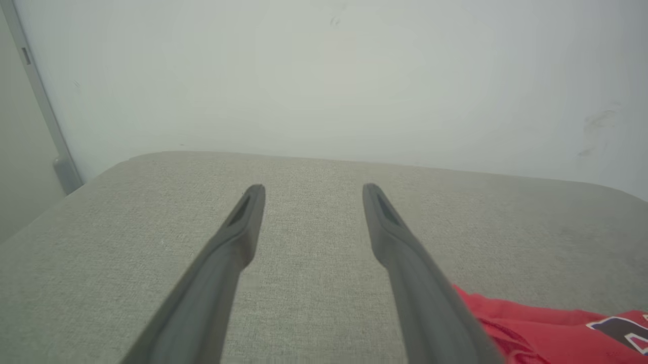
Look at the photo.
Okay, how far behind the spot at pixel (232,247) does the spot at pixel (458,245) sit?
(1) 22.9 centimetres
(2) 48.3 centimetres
1
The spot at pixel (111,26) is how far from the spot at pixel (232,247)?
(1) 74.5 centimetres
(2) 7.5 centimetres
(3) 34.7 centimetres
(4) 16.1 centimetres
1
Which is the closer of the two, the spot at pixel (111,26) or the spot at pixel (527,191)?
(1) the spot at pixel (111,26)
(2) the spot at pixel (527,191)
2
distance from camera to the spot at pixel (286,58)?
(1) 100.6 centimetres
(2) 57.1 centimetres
2
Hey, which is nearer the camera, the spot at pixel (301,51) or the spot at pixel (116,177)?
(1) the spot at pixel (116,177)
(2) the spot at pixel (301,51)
1
